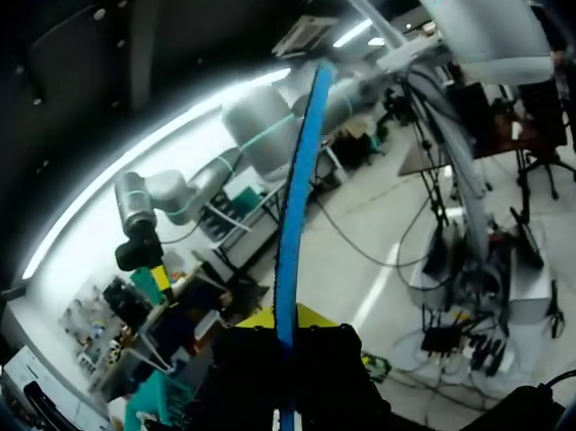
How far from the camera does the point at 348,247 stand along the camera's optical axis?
221.4 cm

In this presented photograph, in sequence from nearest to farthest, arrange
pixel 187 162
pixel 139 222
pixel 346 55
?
1. pixel 139 222
2. pixel 187 162
3. pixel 346 55

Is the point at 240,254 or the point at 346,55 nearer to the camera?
the point at 240,254

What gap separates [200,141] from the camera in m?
3.206

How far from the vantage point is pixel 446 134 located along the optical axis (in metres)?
0.448

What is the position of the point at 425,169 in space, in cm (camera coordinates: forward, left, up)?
(86.8, -65.7, 22.6)

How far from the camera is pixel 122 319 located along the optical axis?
1.793 m

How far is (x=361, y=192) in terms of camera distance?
3066 millimetres

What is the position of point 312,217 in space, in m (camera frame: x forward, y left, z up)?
(3.504, -0.391, -0.033)

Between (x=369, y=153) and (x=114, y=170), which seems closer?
(x=114, y=170)

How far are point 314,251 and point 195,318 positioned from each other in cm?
174.0

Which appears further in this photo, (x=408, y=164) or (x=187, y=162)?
(x=187, y=162)

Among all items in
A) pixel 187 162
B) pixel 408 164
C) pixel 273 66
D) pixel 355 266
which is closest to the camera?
pixel 408 164

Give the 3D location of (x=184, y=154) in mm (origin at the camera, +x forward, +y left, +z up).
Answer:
(3050, 1621, 980)

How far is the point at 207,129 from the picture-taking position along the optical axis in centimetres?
329.7

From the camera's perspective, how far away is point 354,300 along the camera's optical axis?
156.3 cm

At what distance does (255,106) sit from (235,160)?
484mm

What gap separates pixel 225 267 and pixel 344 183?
2.494m

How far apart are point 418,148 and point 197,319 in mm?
2868

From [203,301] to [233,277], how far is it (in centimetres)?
74.2

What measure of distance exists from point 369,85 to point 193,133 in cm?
337.5

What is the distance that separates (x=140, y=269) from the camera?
87.08 inches

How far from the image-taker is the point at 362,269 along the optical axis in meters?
1.796
